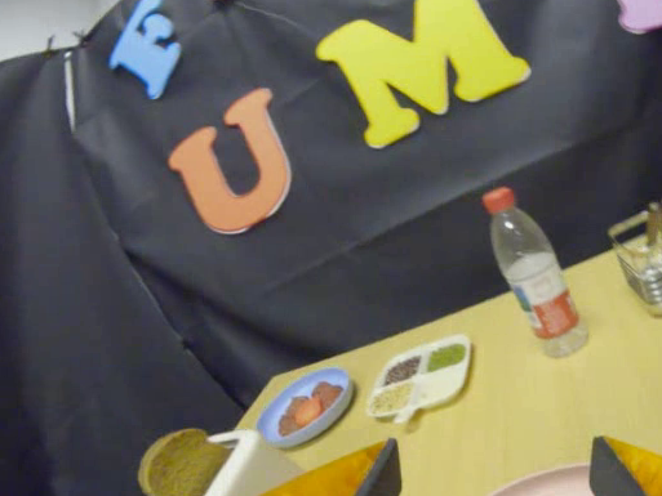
**How far is the white toaster near [247, 465] from me, looking through this camera?
Options: 28.2 cm | 13.4 cm | 59.7 cm | 6.3 cm**
28.2 cm

**Is point [230, 419] farther from the camera than point [616, 81]?
Options: Yes | No**
Yes

**I'd like the distance from the camera to point [221, 460].
Options: 51.5 cm | 10.7 cm | 18.0 cm | 30.5 cm**
30.5 cm

**Point [314, 21] vs point [451, 463], which is nearer the lens?
Options: point [451, 463] | point [314, 21]**
point [451, 463]

**How much distance lies between the white toaster near [247, 465] and point [451, 463], point to point?
Options: 20.9 cm | 33.8 cm**
20.9 cm

**does point [412, 388] exceed 100 cm in distance from the camera
Options: No | Yes**
No

**distance from point [221, 460] to point [221, 10]?
Options: 168.4 cm | 104.9 cm**
104.9 cm

**Estimate how far from the lens point [221, 10] is.
Options: 86.1 cm | 180.1 cm**
86.1 cm

